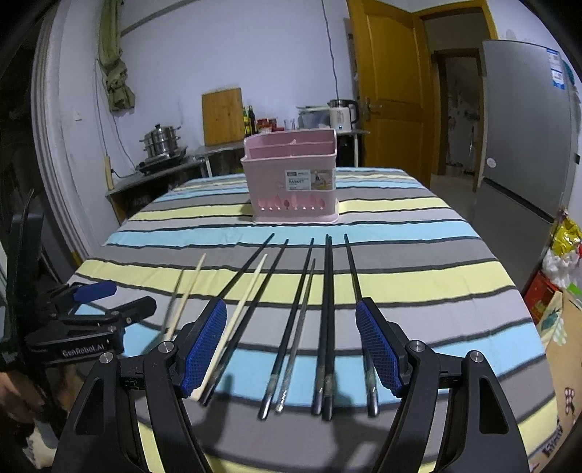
1. The striped tablecloth seen at <418, 287> and the steel steamer pot seen at <160, 142>: distance, in inches? Answer in JSON.
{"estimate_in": 61.7}
2. The black chopsticks seen at <327, 317> and the thin metallic stick seen at <299, 331>: distance, in inches? Answer in JSON.
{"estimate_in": 1.2}
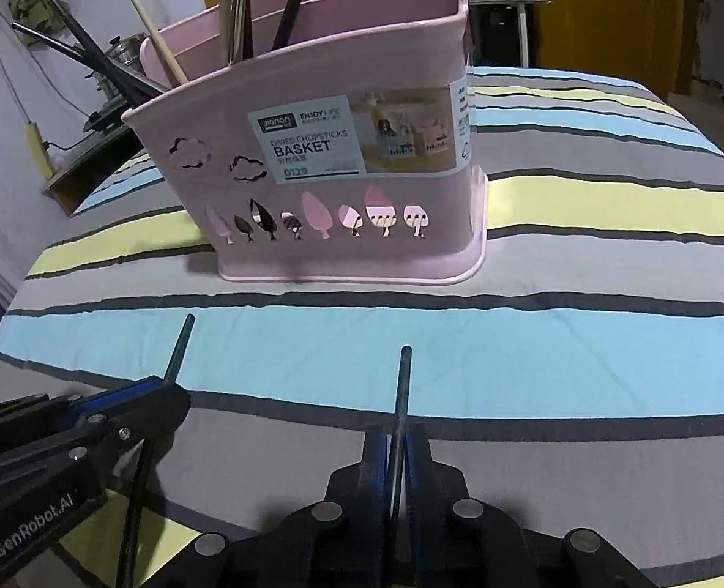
3. The spot at <590, 348> and the basket seen at <332, 175>: distance, in inches? Answer in JSON.
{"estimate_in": 4.5}
4. The spot at <533, 560> and the spot at <480, 472>: distance, in inches? Answer in JSON.
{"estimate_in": 1.9}
